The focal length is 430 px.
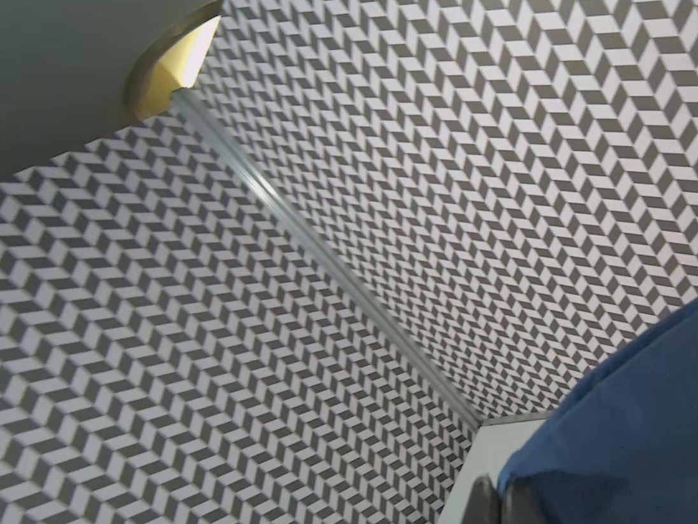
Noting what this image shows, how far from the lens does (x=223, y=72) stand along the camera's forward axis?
84.9cm

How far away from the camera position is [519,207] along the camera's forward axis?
61.2 centimetres

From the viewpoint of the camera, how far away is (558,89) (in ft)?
1.58

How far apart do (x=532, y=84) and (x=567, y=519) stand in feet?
1.74

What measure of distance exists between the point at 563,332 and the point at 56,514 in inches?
30.62

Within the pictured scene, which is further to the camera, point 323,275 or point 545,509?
point 323,275

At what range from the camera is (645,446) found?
8.7cm

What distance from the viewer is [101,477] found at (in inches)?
29.90

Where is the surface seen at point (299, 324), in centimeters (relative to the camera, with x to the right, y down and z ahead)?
(-8.5, 12.3, 94.7)

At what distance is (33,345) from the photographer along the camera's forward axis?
2.558 ft

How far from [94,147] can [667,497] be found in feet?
3.17

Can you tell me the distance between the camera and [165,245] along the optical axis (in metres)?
0.89

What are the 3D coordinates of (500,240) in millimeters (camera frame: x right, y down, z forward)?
(253, -32, 669)

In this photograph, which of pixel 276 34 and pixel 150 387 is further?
pixel 150 387

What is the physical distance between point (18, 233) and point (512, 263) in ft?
2.46

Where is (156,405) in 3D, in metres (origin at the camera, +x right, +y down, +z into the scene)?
(-0.286, 0.216, 0.812)

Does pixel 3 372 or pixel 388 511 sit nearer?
pixel 3 372

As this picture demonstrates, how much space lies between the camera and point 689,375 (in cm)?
8.7

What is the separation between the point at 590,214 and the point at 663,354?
21.09 inches

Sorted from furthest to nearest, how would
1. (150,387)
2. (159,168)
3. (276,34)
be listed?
(159,168), (150,387), (276,34)

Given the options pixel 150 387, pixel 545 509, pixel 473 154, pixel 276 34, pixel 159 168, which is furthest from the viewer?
pixel 159 168

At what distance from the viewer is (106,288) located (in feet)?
2.74

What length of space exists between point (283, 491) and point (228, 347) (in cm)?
26.2
